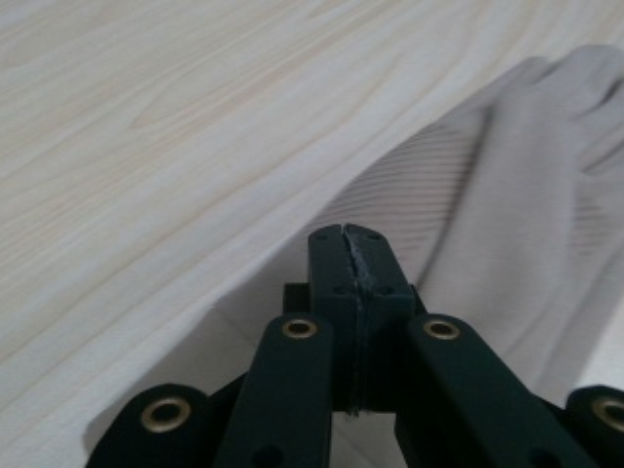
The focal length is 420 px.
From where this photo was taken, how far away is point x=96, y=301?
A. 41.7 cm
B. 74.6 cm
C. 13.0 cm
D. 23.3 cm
C. 13.0 cm
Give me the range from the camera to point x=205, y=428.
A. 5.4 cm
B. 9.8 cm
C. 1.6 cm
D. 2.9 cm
A. 5.4 cm
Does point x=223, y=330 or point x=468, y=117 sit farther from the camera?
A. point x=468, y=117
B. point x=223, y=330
A. point x=468, y=117
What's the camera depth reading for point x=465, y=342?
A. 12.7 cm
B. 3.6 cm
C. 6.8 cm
C. 6.8 cm
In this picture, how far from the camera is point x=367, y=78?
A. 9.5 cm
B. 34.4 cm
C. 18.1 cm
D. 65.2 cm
C. 18.1 cm
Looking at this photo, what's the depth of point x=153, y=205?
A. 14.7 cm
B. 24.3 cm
A. 14.7 cm
